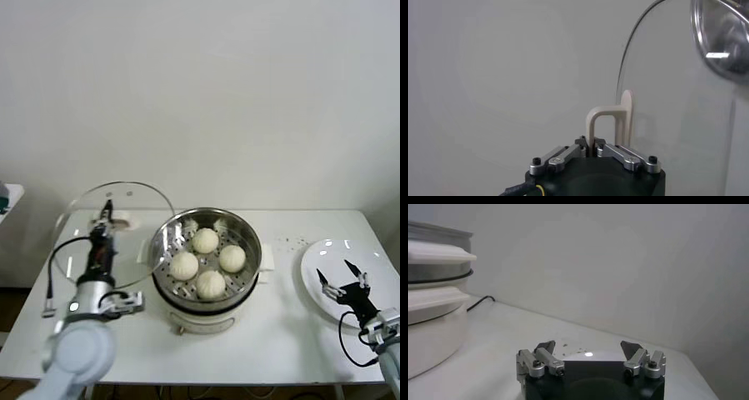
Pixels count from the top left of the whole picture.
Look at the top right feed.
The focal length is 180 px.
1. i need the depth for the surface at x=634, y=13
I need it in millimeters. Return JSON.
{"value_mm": 497}
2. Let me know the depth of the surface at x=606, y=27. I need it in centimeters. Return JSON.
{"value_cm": 51.5}
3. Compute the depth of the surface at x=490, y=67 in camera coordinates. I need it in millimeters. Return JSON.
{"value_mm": 599}
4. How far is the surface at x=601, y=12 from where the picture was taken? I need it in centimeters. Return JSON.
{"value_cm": 50.9}
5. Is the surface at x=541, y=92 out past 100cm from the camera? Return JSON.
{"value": false}
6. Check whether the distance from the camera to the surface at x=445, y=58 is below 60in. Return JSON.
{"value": true}
